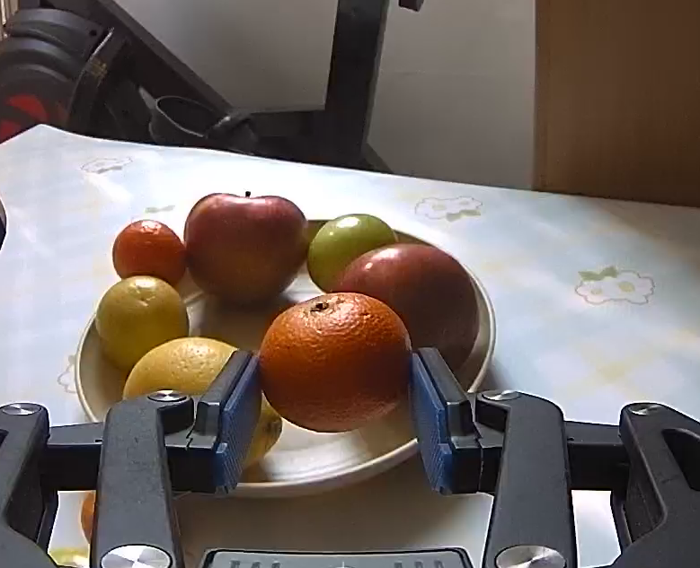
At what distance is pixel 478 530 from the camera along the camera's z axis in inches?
9.44

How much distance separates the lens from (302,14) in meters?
1.121

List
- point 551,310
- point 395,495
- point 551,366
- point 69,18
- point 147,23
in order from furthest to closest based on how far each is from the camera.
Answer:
point 147,23 → point 69,18 → point 551,310 → point 551,366 → point 395,495

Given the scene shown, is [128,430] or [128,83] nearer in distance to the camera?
[128,430]

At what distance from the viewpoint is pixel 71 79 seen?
99.9cm

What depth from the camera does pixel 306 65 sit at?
3.836 ft

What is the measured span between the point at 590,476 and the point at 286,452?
199 millimetres

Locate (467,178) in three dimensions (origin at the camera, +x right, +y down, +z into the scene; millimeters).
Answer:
(207, -184, 1164)

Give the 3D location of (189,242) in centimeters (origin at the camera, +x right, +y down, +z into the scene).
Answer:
(-8.3, -2.1, 34.1)

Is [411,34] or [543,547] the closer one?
[543,547]

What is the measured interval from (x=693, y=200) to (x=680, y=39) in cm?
12.1

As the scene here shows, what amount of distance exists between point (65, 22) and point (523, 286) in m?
0.901

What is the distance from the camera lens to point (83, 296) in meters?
0.393

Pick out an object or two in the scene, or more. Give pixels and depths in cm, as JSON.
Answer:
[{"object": "mandarin", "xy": [335, 361], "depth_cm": 13.7}, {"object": "exercise bike", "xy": [149, 52], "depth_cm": 93.4}]

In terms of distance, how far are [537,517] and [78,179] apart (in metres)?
0.545

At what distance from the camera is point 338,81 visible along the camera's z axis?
0.849 metres

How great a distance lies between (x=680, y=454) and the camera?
0.084m

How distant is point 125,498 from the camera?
73mm
